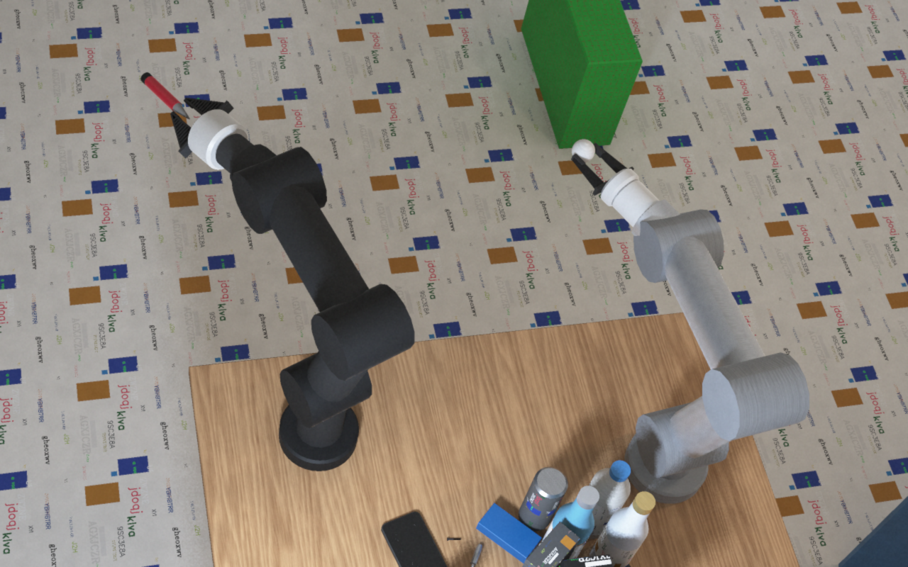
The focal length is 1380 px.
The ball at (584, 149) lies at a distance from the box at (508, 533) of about 0.66 m.
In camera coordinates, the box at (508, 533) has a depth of 2.18 m.
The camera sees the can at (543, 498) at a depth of 2.11 m.
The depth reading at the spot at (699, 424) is 2.06 m.
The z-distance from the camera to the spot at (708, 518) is 2.27 m.
